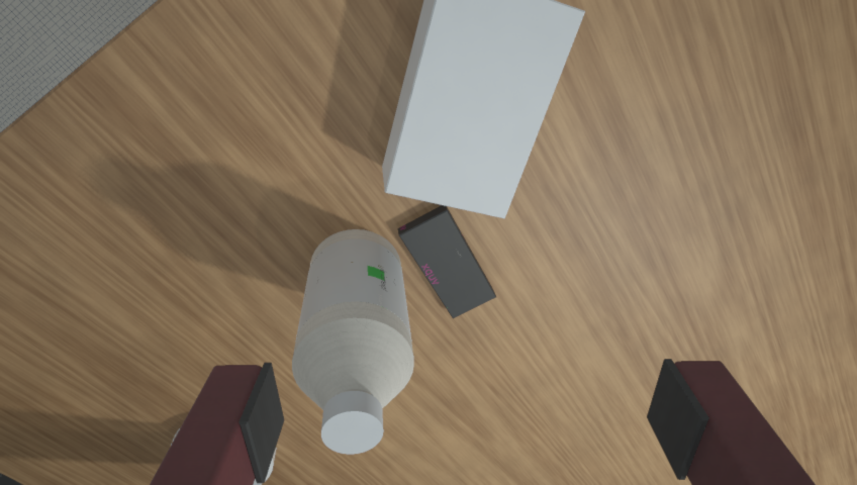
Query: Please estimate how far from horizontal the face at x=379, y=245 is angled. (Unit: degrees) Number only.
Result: 90
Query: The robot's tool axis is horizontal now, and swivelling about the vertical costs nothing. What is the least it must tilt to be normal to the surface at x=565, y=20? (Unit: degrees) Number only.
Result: 90
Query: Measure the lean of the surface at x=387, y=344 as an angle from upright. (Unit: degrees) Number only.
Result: 35
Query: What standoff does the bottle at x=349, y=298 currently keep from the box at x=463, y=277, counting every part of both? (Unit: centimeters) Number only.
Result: 1
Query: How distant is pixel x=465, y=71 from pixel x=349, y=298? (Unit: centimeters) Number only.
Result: 14
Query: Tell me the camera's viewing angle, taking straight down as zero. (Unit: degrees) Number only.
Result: 29
